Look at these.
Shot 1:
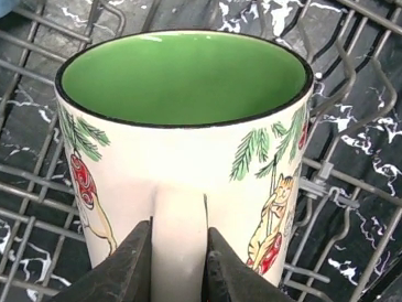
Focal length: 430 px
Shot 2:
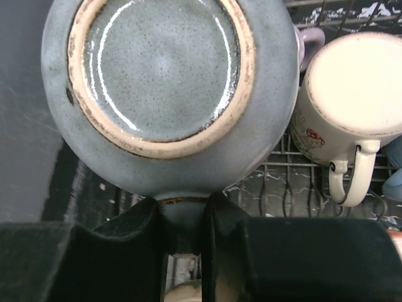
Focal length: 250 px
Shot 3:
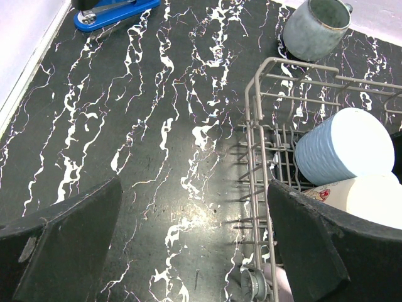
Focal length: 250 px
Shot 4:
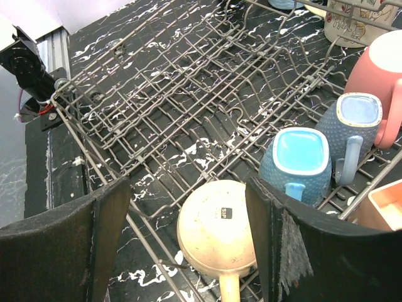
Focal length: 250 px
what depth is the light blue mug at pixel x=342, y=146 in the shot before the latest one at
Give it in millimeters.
It's roughly 304 mm from the lens.
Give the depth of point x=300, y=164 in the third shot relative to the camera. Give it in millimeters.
367 mm, roughly.
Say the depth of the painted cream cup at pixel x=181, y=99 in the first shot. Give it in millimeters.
About 228 mm from the camera.
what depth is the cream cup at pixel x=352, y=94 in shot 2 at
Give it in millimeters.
Approximately 208 mm.
